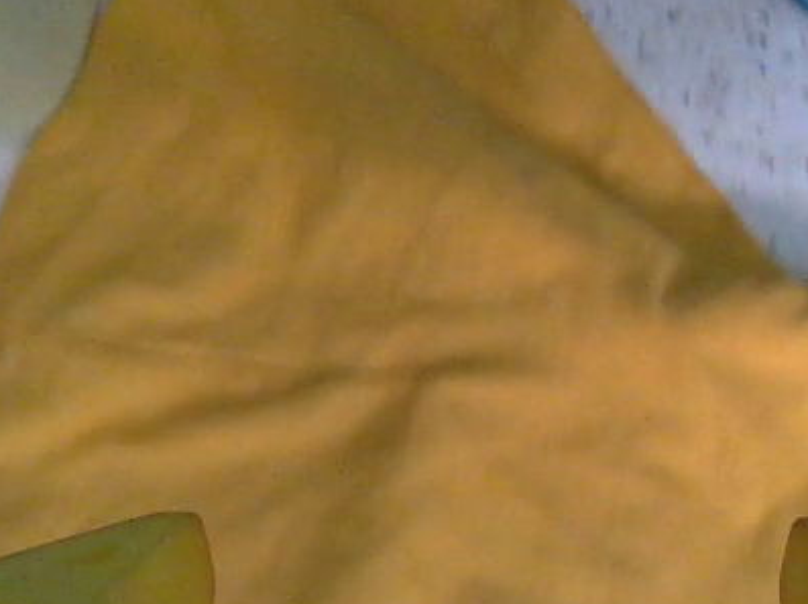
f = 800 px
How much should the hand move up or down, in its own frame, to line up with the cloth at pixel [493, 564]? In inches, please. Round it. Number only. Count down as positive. 3
